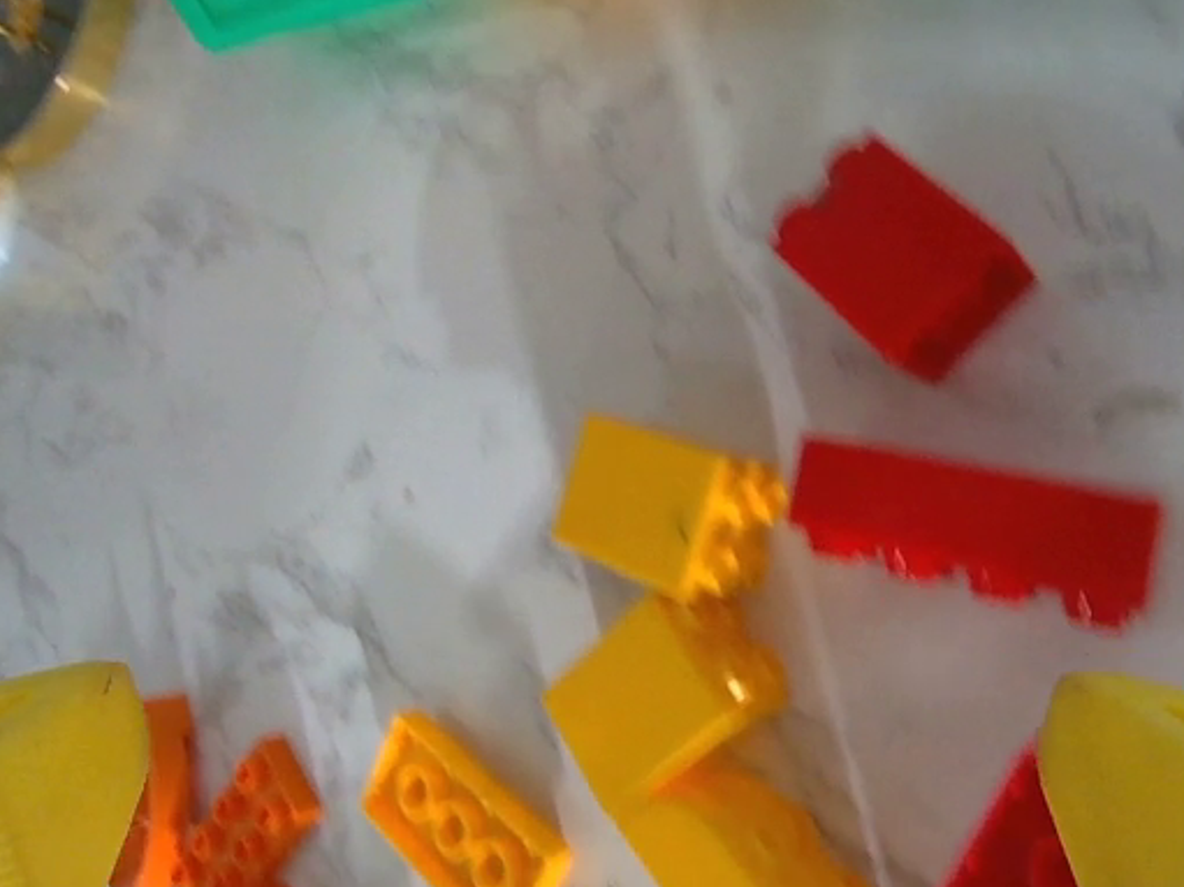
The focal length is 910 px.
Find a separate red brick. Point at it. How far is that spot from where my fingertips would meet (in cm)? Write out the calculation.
Where the fingertips would meet: at (593, 716), depth ~ 9.3 cm
Separate red brick: at (902, 253), depth ~ 17.8 cm
Ahead = object depth - fingertip depth = 17.8 - 9.3 = 8.5 cm
Right of the fingertips ~ 6.1 cm
Down from the fingertips ~ -5.8 cm
Total distance = sqrt(ahead**2 + right**2 + down**2) = sqrt(8.5**2 + 6.1**2 + (-5.8)**2) = 12.0 cm
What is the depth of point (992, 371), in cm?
19.5
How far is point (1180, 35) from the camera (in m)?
0.18
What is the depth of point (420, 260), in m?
0.30
